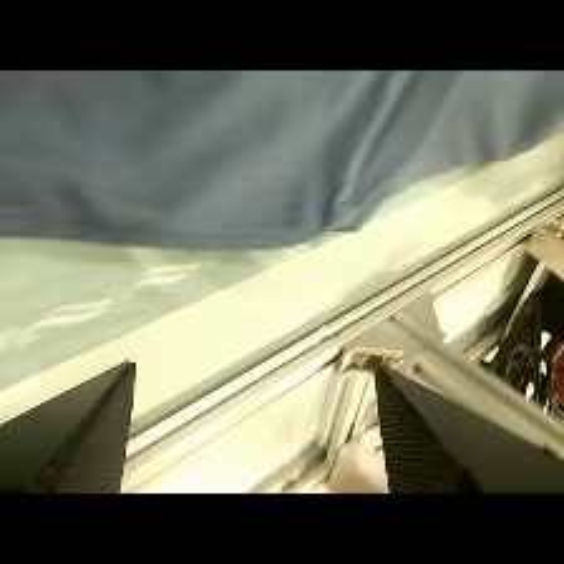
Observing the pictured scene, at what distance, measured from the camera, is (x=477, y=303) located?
48.4 centimetres

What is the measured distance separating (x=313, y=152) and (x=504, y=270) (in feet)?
1.019

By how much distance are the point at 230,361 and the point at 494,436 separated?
0.196m

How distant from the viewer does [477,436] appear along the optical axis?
8.7 centimetres

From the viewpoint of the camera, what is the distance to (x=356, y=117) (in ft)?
0.790

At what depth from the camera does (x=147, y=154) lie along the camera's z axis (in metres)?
0.179

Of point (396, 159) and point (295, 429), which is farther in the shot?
point (295, 429)

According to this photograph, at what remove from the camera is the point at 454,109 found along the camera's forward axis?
29.2 centimetres

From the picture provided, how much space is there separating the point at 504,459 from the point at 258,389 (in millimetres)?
231

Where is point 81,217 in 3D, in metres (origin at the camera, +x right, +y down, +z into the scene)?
(-0.052, -0.021, 0.174)

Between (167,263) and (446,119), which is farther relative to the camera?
(446,119)

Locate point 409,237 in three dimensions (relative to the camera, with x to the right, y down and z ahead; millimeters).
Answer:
(81, -30, 334)

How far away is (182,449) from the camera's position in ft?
0.948

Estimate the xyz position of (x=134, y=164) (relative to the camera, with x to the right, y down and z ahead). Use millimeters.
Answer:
(-38, -37, 177)

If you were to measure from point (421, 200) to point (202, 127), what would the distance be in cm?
16.8

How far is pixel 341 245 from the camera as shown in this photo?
0.943ft

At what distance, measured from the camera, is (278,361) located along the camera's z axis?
0.306m

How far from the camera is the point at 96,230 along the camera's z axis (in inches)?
7.09

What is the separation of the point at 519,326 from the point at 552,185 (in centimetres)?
15.7

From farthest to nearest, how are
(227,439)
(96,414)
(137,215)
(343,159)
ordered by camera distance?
(227,439)
(343,159)
(137,215)
(96,414)

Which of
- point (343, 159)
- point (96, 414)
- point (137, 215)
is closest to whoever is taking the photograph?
point (96, 414)

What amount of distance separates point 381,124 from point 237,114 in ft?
0.279

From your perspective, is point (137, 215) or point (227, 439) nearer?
point (137, 215)
